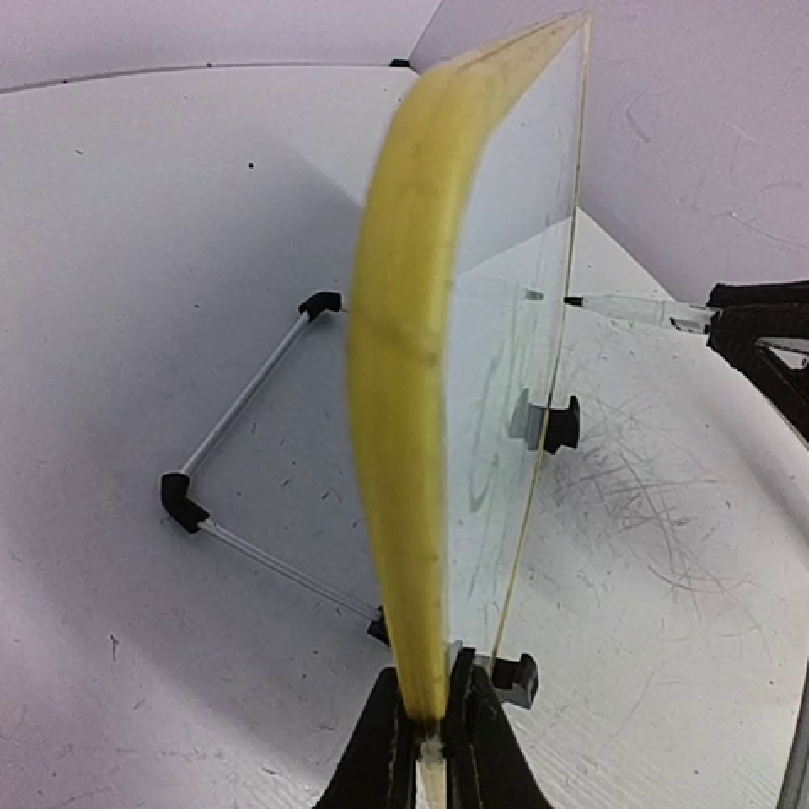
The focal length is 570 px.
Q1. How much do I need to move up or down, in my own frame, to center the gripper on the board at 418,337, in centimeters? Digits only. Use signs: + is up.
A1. +7

